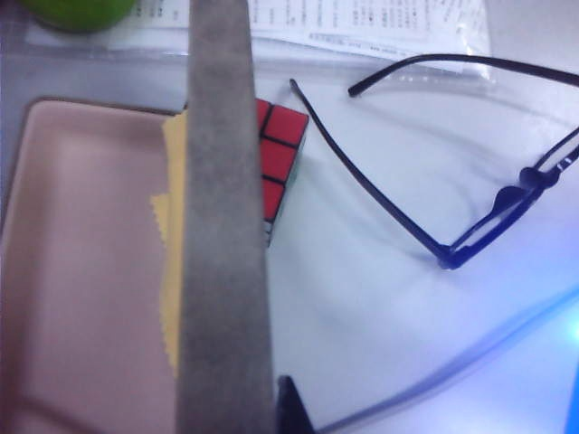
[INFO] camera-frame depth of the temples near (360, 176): 249 mm
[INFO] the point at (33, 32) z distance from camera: 253 mm
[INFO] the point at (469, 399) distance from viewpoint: 222 mm
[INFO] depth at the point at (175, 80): 255 mm
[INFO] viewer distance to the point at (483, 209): 252 mm
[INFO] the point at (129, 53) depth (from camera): 256 mm
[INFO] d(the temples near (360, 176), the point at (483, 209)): 78 mm
